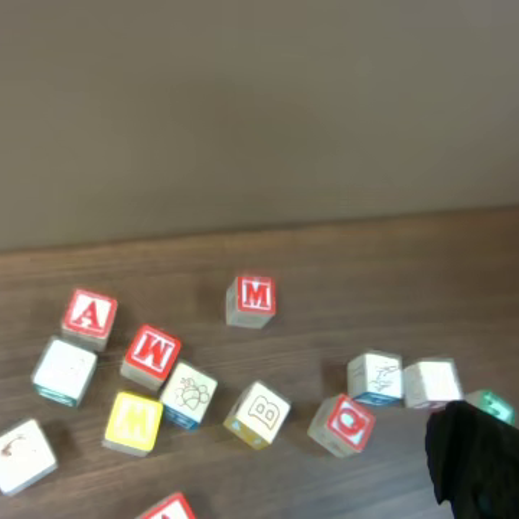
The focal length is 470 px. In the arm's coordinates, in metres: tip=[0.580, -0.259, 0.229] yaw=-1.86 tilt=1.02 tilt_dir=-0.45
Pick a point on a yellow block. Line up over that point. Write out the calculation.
Yellow block: at (136, 415)
Going straight down, the gripper lands at: (118, 504)
Offset right in the image ≈ 0.003 m
Offset up in the image ≈ 0.048 m
Image right, in the arm's axes = (cos(yaw), sin(yaw)) = (cos(-1.86), sin(-1.86)) = (-0.285, -0.958)
Image up, in the arm's axes = (-sin(yaw), cos(yaw)) = (0.958, -0.285)
Move = offset right × image right + offset up × image up = 0.003 × (-0.285, -0.958) + 0.048 × (0.958, -0.285) = (0.045, -0.017) m
New position = tip + move = (0.580, -0.259) + (0.045, -0.017) = (0.625, -0.276) m
Distance to move = √(0.045² + (-0.017)²) = 0.048 m
Lined up before moving (within 0.02 m)? 0.048 ≥ 0.02, so no
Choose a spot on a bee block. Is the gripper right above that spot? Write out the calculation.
Bee block: at (188, 394)
Going straight down, the gripper lands at: (118, 504)
Offset right in the image ≈ 0.035 m
Offset up in the image ≈ 0.064 m
Image right, in the arm's axes = (cos(yaw), sin(yaw)) = (cos(-1.86), sin(-1.86)) = (-0.285, -0.958)
Image up, in the arm's axes = (-sin(yaw), cos(yaw)) = (0.958, -0.285)
Move = offset right × image right + offset up × image up = 0.035 × (-0.285, -0.958) + 0.064 × (0.958, -0.285) = (0.051, -0.052) m
New position = tip + move = (0.580, -0.259) + (0.051, -0.052) = (0.631, -0.311) m
Distance to move = √(0.051² + (-0.052)²) = 0.073 m
Lined up (within 0.02 m)? 0.073 ≥ 0.02, so no
